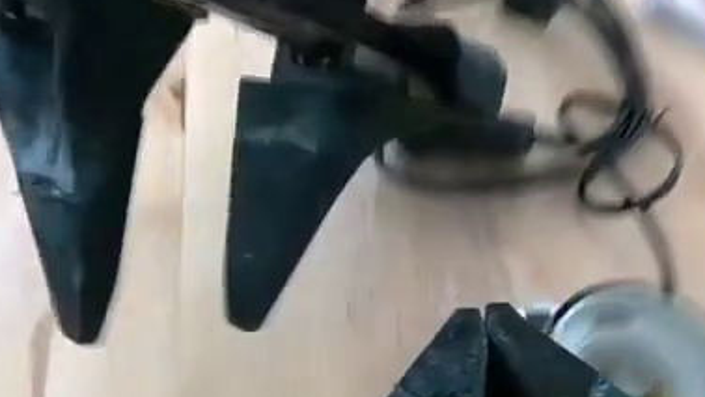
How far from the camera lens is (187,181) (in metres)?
0.266

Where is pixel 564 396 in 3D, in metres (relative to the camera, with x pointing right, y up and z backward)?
(0.024, -0.023, -0.067)

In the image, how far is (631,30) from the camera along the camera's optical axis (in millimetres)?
301

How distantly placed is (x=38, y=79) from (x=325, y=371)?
0.406 feet

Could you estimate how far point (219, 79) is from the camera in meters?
0.305

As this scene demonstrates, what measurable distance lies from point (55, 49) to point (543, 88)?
0.216 meters

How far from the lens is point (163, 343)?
0.218 m

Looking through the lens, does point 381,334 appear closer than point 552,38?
Yes

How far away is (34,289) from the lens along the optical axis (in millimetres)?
238

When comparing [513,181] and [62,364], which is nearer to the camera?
[62,364]

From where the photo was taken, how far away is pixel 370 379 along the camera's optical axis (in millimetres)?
201

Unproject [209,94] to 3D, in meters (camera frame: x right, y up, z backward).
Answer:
(-0.065, 0.048, -0.299)

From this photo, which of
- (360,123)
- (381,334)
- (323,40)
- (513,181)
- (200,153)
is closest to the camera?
(323,40)

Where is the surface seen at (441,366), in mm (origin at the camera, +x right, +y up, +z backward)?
(11, -22, -77)

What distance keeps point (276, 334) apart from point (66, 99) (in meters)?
0.117

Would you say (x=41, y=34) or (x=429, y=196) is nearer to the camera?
(x=41, y=34)

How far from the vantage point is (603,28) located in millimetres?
299

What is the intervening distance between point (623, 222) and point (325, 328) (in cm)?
12.2

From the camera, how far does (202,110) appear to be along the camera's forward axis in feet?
0.957

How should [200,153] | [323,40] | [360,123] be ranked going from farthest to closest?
[200,153] → [360,123] → [323,40]

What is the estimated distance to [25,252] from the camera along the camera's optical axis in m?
0.250

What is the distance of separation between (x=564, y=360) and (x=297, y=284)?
6.26 inches

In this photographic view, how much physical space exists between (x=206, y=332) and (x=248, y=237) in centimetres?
8.3
